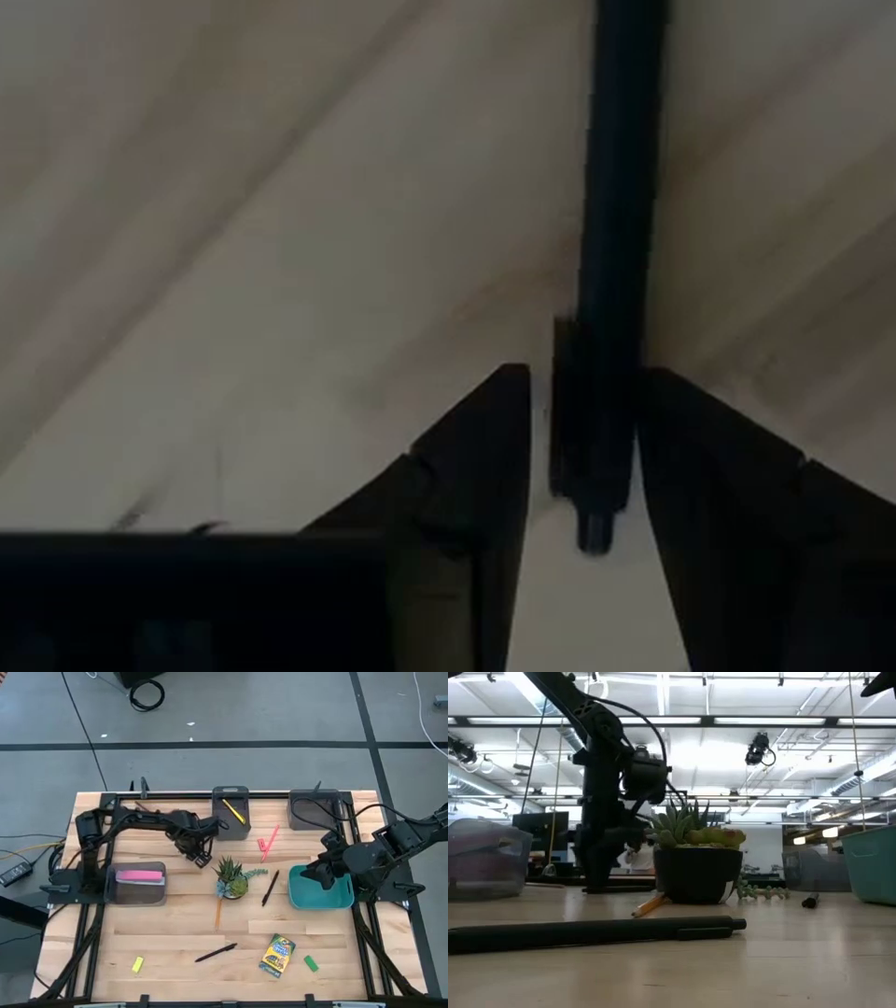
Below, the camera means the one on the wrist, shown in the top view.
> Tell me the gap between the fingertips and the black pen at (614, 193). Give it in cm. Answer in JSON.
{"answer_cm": 3.3}
